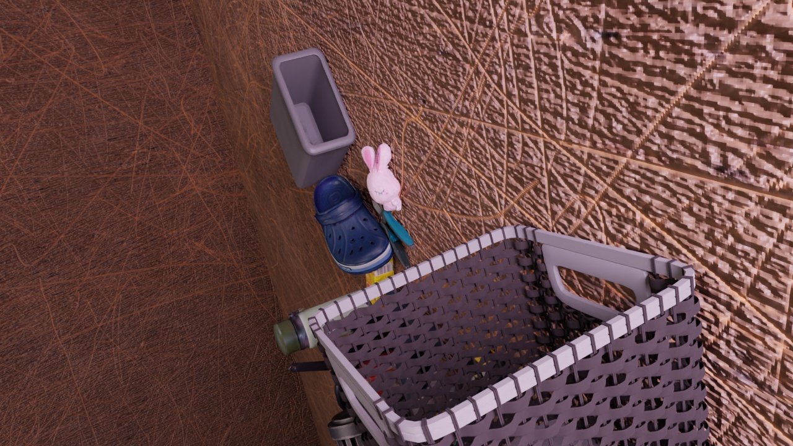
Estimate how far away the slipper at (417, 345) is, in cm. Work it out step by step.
Edge pixels: (419, 282), (406, 402)
Physical span parallel to the image plane ≈ 20.3 cm
Span in pixels = sqrt((419 - 406)^2 + (402 - 282)^2) = 121 px
Focal length ≈ 570 px
Distance from the camera = focal length * physical span / span in pixels = 570 * 20.3 / 121 = 95.6 cm
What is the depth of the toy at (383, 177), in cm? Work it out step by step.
Edge pixels: (380, 144), (392, 211)
Physical span parallel to the image plane ≈ 10.7 cm
Span in pixels = sqrt((392 - 380)^2 + (211 - 144)^2) = 68 px
Distance from the camera = focal length * physical span / span in pixels = 570 * 10.7 / 68 = 89.7 cm
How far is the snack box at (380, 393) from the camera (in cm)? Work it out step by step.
Edge pixels: (385, 348), (410, 445)
Physical span parallel to the image plane ≈ 19.7 cm
Span in pixels = sqrt((410 - 385)^2 + (445 - 348)^2) = 100 px
Distance from the camera = focal length * physical span / span in pixels = 570 * 19.7 / 100 = 112.3 cm
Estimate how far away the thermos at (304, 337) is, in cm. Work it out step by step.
Edge pixels: (282, 352), (347, 295)
Physical span parallel to the image plane ≈ 17.5 cm
Span in pixels = sqrt((347 - 282)^2 + (352 - 295)^2) = 86 px
Distance from the camera = focal length * physical span / span in pixels = 570 * 17.5 / 86 = 116.0 cm
